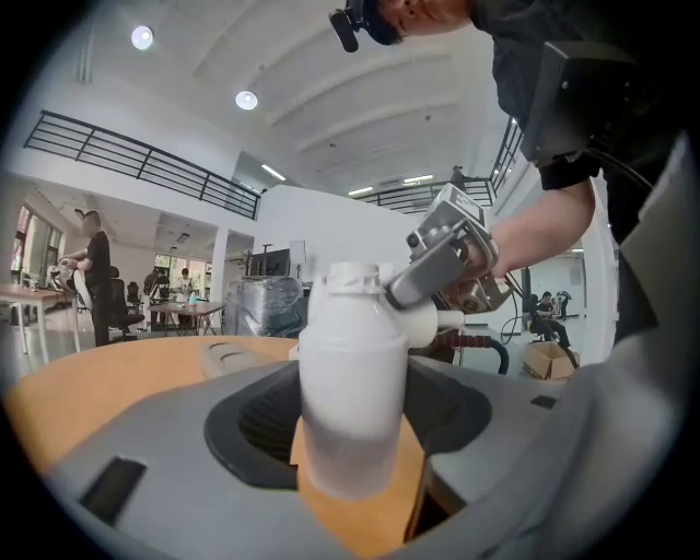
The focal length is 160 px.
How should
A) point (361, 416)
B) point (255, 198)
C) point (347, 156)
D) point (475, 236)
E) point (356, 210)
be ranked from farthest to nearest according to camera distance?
point (347, 156) > point (255, 198) > point (356, 210) > point (475, 236) > point (361, 416)

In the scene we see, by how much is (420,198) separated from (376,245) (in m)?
2.784

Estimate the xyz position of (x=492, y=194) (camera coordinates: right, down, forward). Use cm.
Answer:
(395.1, -227.8, 340.6)

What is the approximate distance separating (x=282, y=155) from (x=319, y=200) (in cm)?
403.6

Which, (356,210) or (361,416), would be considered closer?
(361,416)

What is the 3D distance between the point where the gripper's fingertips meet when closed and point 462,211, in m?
0.188

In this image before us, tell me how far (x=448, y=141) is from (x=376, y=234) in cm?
548.7

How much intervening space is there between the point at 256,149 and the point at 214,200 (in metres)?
2.451

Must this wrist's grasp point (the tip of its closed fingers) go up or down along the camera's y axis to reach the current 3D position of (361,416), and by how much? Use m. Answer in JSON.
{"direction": "down", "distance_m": 0.041}

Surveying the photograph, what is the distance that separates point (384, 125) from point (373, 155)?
1.534 meters

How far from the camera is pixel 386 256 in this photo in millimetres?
2719

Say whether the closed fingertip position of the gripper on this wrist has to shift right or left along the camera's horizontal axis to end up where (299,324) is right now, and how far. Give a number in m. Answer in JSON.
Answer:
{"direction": "left", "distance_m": 0.508}

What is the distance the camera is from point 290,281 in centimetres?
158.0

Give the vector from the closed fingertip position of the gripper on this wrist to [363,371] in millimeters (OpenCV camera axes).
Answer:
(1, 6, -16)

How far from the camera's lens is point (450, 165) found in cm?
560.9

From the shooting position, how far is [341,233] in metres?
3.146

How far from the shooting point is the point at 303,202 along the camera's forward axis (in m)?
3.721

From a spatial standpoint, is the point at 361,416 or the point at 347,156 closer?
the point at 361,416

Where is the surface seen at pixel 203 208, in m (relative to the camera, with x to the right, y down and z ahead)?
(-3.669, -1.732, 3.197)

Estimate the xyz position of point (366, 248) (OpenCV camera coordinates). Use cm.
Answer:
(31.6, -49.6, 288.8)

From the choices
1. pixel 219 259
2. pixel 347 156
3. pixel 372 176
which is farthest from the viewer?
pixel 372 176

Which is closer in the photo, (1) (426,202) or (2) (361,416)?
(2) (361,416)

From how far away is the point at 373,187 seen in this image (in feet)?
25.175

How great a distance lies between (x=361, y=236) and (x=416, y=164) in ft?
19.102

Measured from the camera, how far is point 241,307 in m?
1.358

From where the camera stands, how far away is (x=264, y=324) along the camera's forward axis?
1.303 m

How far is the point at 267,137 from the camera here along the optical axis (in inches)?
178.81
